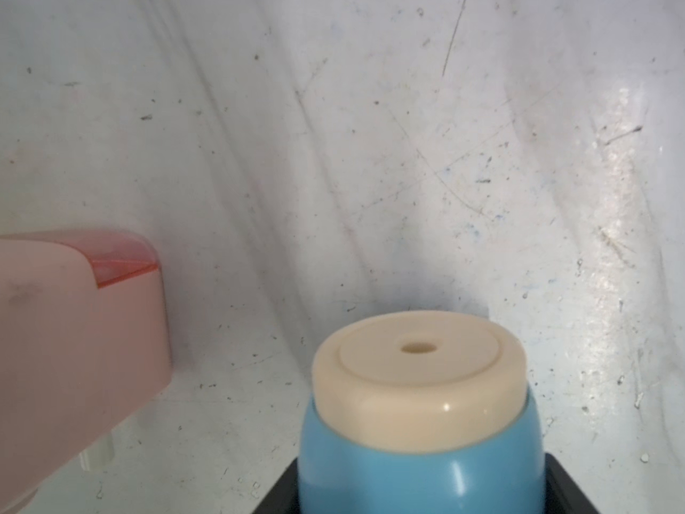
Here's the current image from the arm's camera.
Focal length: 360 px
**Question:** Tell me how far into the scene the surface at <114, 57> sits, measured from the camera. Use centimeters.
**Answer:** Depth: 15 centimeters.

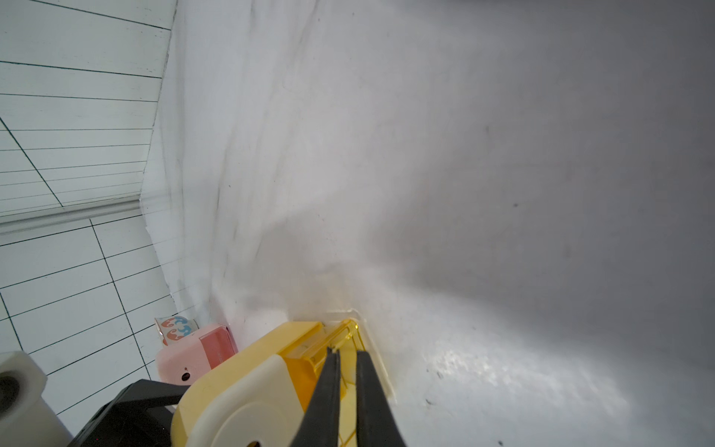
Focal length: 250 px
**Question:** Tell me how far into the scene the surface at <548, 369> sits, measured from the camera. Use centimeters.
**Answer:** Depth: 8 centimeters.

